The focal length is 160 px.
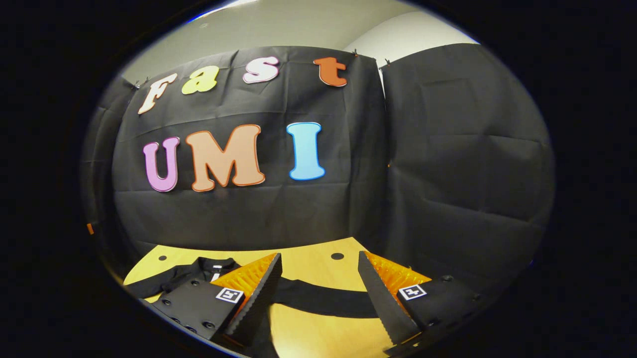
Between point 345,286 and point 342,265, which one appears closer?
point 345,286

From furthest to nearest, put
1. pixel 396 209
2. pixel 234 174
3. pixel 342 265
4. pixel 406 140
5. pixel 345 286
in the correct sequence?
pixel 396 209 → pixel 406 140 → pixel 234 174 → pixel 342 265 → pixel 345 286

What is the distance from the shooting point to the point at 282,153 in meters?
0.70

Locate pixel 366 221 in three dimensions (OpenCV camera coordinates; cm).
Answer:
(28.5, 16.7, 86.9)

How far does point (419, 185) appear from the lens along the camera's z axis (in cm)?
74.7

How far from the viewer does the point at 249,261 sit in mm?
589

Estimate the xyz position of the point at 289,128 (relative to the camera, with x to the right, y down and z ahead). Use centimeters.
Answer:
(-11.8, -34.8, 69.1)

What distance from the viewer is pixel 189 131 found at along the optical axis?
551 millimetres

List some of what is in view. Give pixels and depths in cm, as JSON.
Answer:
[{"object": "table", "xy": [318, 266], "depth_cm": 57.3}]

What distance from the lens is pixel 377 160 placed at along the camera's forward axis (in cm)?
83.7

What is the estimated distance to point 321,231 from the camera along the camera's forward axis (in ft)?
2.60

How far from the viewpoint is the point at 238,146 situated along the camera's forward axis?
2.072 ft

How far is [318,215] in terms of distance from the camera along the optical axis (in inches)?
30.66

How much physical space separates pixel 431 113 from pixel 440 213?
581 mm

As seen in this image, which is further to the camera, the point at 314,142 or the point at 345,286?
the point at 314,142

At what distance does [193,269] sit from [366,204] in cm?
89.1

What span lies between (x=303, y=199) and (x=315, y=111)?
49.5 cm

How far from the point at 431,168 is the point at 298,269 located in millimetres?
803
